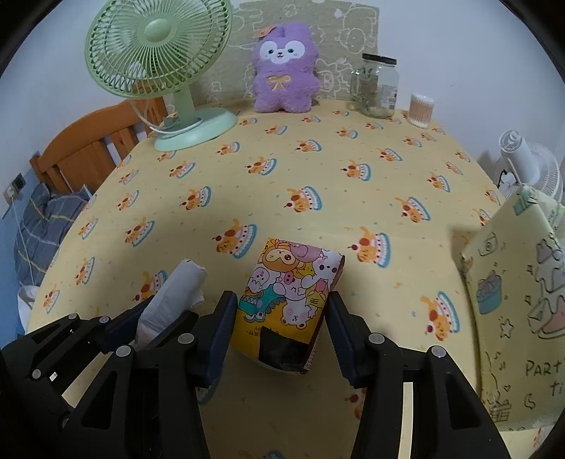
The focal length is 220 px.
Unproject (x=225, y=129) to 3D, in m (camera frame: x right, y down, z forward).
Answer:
(-0.099, -0.203, 0.346)

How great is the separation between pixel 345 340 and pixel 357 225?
0.424ft

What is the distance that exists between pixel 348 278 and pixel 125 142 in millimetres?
739

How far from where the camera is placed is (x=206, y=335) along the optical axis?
0.258 feet

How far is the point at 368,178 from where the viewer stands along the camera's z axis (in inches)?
9.05

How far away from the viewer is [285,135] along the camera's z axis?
0.312 meters

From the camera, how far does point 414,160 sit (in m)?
0.259

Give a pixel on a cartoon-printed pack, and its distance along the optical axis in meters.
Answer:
(288, 293), 0.114 meters

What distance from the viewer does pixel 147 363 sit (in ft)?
0.199

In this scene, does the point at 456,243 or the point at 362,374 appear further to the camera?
the point at 456,243

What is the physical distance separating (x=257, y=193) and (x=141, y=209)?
0.485ft

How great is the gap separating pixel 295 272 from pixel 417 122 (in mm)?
467

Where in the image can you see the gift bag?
[512,318]

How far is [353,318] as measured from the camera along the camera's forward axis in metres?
0.091

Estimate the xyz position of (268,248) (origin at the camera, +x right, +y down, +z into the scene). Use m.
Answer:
(-0.007, 0.004, 0.133)

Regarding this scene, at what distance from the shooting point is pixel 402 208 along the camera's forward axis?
0.197 m

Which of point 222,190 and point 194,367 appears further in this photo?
point 222,190

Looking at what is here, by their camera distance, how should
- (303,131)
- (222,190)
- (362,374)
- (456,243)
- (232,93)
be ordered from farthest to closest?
(232,93)
(303,131)
(222,190)
(456,243)
(362,374)

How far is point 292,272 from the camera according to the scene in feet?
0.397
